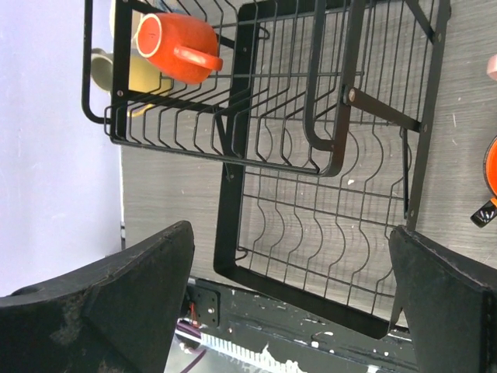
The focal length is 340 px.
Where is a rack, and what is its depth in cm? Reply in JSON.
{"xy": [261, 100], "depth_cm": 52.8}
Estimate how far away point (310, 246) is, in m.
0.492
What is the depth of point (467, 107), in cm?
38.9
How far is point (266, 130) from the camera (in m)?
0.525
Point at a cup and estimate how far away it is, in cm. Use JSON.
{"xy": [144, 81], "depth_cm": 62.5}
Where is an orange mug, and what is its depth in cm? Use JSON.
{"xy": [176, 38], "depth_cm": 30.0}
